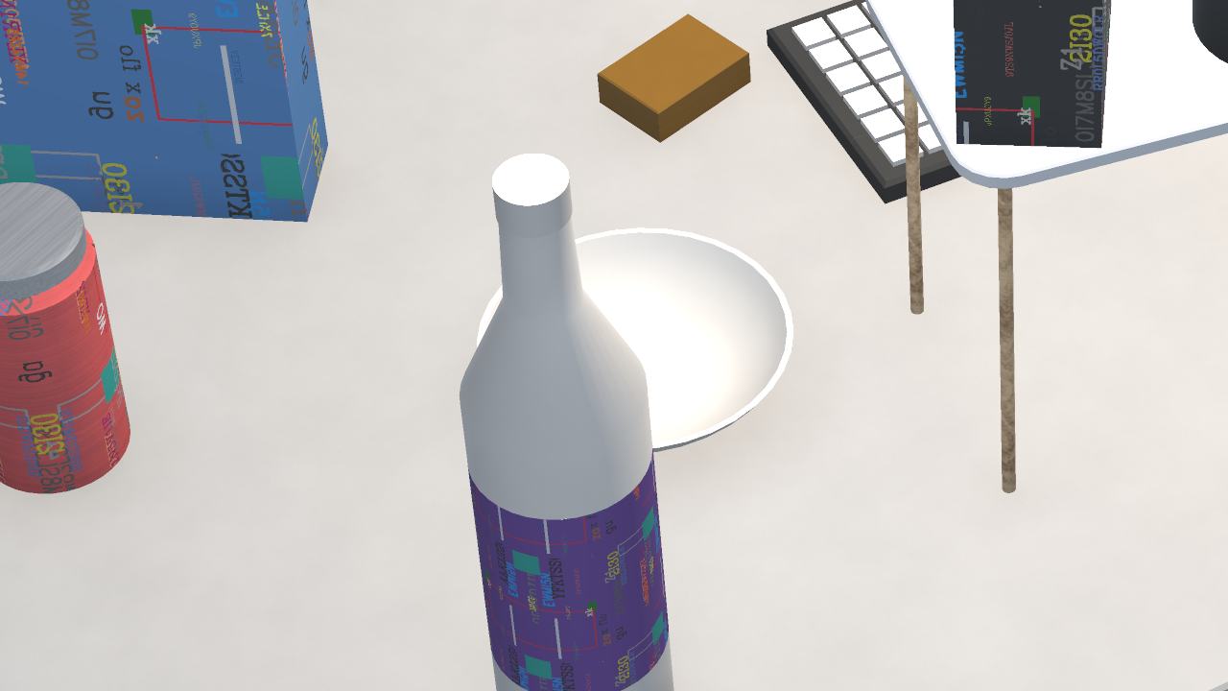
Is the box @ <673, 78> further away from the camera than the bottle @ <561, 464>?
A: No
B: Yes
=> B
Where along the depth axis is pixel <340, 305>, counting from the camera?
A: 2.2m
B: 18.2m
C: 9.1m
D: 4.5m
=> A
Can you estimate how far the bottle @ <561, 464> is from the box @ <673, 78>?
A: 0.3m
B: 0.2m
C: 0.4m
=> C
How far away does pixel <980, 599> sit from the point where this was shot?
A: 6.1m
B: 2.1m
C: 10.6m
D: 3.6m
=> B
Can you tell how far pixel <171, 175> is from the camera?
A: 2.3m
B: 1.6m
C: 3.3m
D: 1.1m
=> A
